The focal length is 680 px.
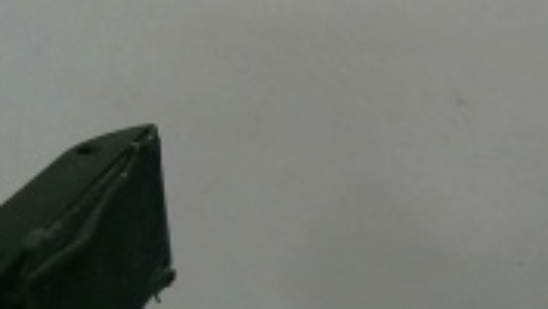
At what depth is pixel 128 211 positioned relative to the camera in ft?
0.289

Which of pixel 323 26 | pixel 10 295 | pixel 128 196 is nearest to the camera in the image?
pixel 10 295

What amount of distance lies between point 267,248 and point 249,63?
49mm

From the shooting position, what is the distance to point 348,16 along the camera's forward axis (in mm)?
173

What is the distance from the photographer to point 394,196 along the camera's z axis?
146 millimetres

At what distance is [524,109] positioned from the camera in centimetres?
15.5

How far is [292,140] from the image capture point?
6.14 inches

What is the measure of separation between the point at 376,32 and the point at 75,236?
0.112 meters

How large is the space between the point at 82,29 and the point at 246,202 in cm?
6.6

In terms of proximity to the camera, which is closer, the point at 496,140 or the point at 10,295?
the point at 10,295

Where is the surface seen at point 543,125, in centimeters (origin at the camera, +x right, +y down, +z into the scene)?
(6.4, -0.7, 15.2)

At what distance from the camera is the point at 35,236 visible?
73 millimetres

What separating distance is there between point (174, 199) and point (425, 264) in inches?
2.18

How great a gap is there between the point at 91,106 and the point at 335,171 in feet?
0.195

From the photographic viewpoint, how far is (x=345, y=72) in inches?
6.46

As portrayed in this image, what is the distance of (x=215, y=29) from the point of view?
0.175 meters

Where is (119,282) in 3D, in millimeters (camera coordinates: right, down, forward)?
(-18, 15, 86)

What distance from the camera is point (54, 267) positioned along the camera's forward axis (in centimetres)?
7.2

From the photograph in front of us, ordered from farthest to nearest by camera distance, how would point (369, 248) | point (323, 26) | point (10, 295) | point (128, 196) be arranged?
point (323, 26), point (369, 248), point (128, 196), point (10, 295)

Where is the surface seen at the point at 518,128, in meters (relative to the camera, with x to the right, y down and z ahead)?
(0.058, -0.006, 0.152)

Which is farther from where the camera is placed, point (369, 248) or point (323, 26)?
point (323, 26)

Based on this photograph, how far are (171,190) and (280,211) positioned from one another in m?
0.024

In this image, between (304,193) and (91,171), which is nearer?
(91,171)
